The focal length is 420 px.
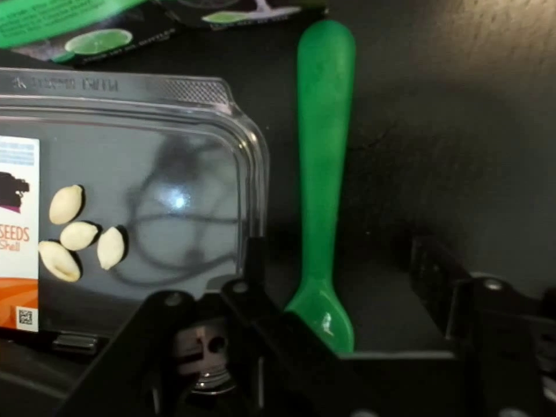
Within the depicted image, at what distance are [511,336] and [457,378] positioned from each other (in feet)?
0.052

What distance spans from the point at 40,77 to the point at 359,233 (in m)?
0.154

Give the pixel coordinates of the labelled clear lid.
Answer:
(110, 156)

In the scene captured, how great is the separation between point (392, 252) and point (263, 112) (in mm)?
80

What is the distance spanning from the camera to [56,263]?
0.637 ft

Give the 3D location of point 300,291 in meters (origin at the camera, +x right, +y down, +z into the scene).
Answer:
(0.010, 0.035, 0.181)

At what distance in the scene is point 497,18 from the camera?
0.163 meters

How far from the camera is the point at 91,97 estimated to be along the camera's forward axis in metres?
0.182

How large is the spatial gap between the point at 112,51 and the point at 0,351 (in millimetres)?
142

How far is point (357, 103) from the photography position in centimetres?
17.3

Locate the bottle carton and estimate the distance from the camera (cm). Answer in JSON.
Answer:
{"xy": [64, 22], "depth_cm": 13.7}

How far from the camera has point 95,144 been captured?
18.5 centimetres

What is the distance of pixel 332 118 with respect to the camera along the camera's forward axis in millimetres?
166

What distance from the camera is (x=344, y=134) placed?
0.556ft

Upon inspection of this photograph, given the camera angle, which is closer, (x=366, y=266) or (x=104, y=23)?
(x=104, y=23)

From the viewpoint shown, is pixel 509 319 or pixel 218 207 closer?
pixel 509 319

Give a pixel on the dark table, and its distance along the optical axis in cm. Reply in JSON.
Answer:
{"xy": [498, 145], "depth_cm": 17.0}

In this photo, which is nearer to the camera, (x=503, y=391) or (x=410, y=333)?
(x=503, y=391)

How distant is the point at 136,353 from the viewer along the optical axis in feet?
0.308

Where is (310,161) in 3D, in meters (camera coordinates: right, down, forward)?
(0.013, -0.019, 0.170)
